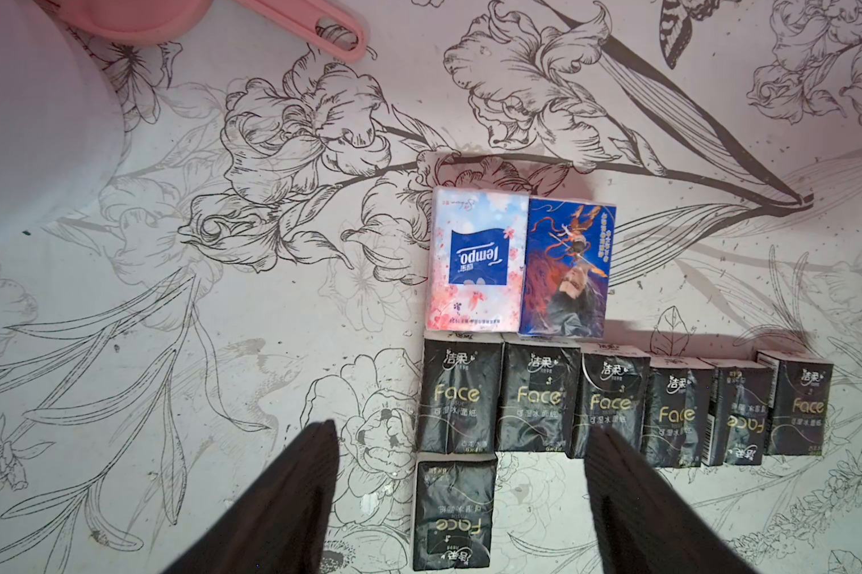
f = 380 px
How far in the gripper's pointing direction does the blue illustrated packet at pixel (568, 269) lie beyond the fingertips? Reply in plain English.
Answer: In the pointing direction, the distance still to close between the jaws and the blue illustrated packet at pixel (568, 269) is 12 centimeters.
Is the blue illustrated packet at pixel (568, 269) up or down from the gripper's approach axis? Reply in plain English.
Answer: In the end effector's frame, pointing straight at the blue illustrated packet at pixel (568, 269) requires the gripper to move down.
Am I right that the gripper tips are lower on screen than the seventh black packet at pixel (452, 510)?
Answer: Nope.
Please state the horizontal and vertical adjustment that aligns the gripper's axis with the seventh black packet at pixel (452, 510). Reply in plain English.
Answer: The in-plane displacement from the gripper axis to the seventh black packet at pixel (452, 510) amounts to 1 centimeter left and 15 centimeters down.
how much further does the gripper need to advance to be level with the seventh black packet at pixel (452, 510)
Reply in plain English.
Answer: In the gripper's forward direction, the gap from the tips to the seventh black packet at pixel (452, 510) measures 7 centimeters.
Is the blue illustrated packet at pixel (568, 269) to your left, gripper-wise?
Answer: Nope
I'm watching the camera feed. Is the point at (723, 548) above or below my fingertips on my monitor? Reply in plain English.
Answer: In the camera image, the point at (723, 548) is below the fingertips.
